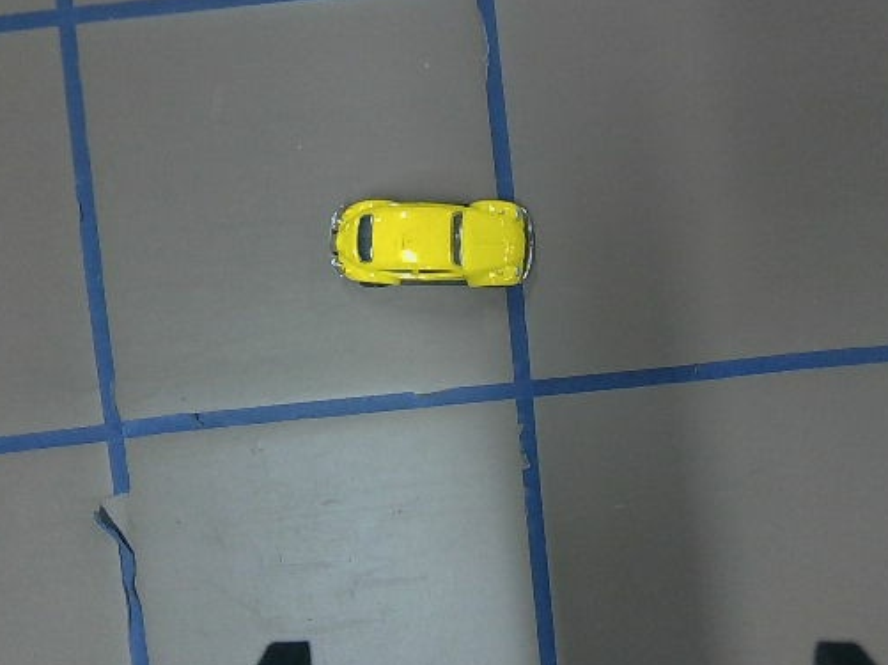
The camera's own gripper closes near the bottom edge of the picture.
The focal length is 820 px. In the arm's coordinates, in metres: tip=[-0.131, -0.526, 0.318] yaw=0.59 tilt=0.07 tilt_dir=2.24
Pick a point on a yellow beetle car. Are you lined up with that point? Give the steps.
Yellow beetle car: at (387, 243)
Going straight down, the gripper lands at: (517, 442)
Offset right in the image ≈ -0.072 m
Offset up in the image ≈ 0.113 m
Image right, in the arm's axes = (cos(yaw), sin(yaw)) = (cos(0.59), sin(0.59)) = (0.831, 0.556)
Image up, in the arm's axes = (-sin(yaw), cos(yaw)) = (-0.556, 0.831)
Move = offset right × image right + offset up × image up = -0.072 × (0.831, 0.556) + 0.113 × (-0.556, 0.831) = (-0.123, 0.054) m
Goal = tip + move = (-0.131, -0.526) + (-0.123, 0.054) = (-0.254, -0.472) m
Length of the move = √((-0.123)² + 0.054²) = 0.134 m
Lined up (within 0.02 m)? 0.134 ≥ 0.02, so no
